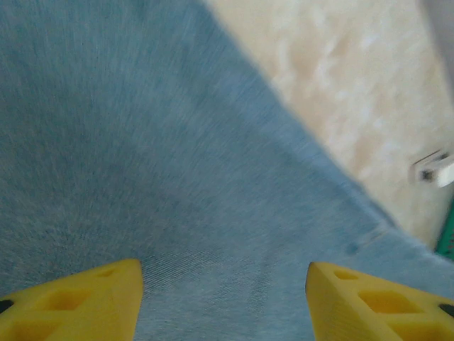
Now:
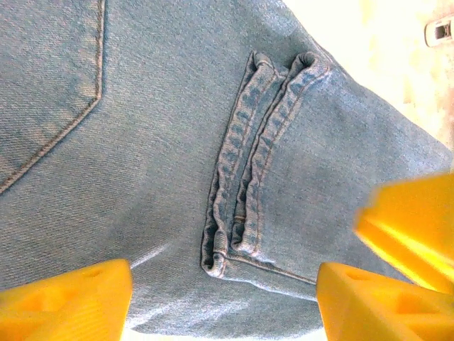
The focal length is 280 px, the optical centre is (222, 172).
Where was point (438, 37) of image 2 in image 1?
[420, 179]
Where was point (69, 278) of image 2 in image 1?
on the gripper
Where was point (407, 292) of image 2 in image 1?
on the gripper
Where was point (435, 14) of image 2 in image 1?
[421, 155]
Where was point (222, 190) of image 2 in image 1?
out of view
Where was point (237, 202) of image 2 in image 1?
out of view
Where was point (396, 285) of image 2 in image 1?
on the gripper
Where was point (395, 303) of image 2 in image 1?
on the gripper
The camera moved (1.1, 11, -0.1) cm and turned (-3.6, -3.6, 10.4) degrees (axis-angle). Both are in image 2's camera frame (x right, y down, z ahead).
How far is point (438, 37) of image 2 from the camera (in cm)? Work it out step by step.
Same point in image 1: (420, 179)
Lens distortion: small
Corrected for the turn = (420, 179) rotated by (3.6, 3.6, -10.4) degrees = (445, 122)
Shift in y = 122 - 37 = 85 px
Pixels from centre = 122 - 172 = -50 px
Depth = (focal length · move down - pixels from centre · move ahead) / shift = (280 · 11 - (-50) · (-0.1)) / 85 = (3080 - 5) / 85 = 3075 / 85 = 36.2 cm
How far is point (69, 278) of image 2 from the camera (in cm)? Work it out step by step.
Same point in image 1: it moves with the camera, so can't triangulate
Depth by eye ≈ 7.6 cm
